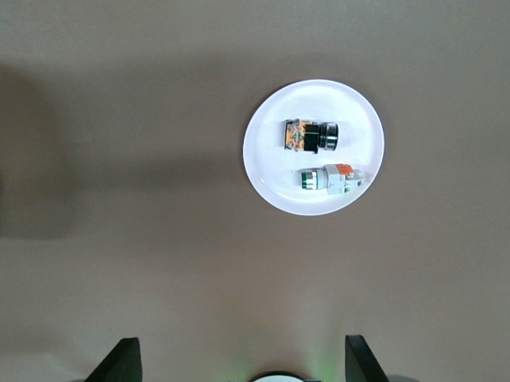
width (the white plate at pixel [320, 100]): 0.18 m.
